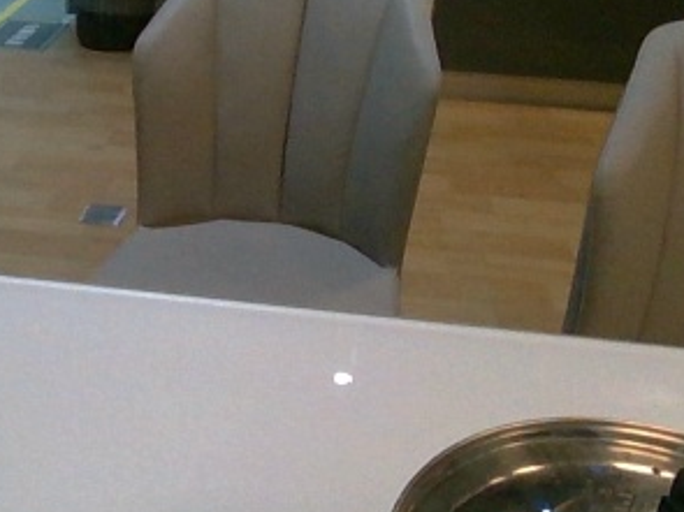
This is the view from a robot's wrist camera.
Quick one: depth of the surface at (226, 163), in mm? 1513 millimetres
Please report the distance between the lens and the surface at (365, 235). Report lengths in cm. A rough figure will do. 151 centimetres
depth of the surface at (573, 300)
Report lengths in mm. 1249 millimetres
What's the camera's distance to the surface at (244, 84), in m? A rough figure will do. 1.45 metres
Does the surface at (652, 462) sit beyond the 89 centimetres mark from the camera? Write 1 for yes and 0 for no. 0
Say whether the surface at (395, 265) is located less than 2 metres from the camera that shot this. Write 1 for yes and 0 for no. 1
